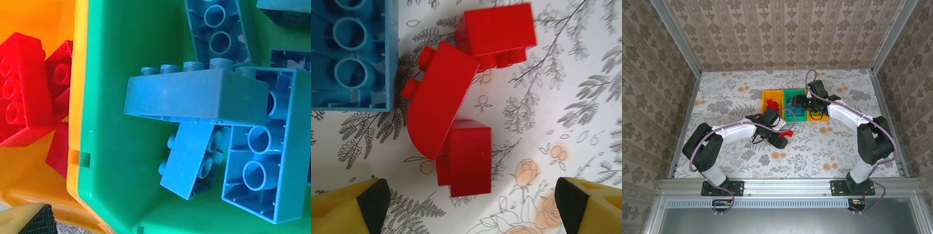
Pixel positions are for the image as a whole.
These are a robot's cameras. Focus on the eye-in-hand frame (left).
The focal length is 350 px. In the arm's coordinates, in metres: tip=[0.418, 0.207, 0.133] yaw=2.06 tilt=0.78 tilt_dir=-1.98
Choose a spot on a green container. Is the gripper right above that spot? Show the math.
Green container: pixel (132, 15)
Where the gripper would land: (263, 185)
Gap right in the image: about -0.062 m
Gap up in the image: about 0.085 m
Image right, in the arm's axes = (cos(yaw), sin(yaw)) = (cos(2.06), sin(2.06)) = (-0.470, 0.883)
Image up, in the arm's axes = (-sin(yaw), cos(yaw)) = (-0.883, -0.470)
Move = gap right * image right + gap up * image up = -0.062 * (-0.470, 0.883) + 0.085 * (-0.883, -0.470) = (-0.046, -0.095) m
Target = tip + move = (0.418, 0.207) + (-0.046, -0.095) = (0.372, 0.112) m
Distance to move = sqrt((-0.046)^2 + (-0.095)^2) = 0.106 m
Lined up (within 0.02 m)? 0.106 >= 0.02, so no
